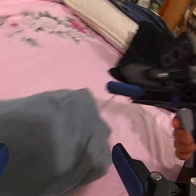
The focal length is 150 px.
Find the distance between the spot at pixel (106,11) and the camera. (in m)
around 0.583m
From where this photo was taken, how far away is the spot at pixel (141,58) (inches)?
around 17.8in
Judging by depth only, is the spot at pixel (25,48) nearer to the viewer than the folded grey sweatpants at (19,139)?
no
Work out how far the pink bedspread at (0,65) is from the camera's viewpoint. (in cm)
around 24.6cm
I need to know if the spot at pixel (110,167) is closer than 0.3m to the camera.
yes
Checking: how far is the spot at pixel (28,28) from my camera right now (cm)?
around 36.9cm
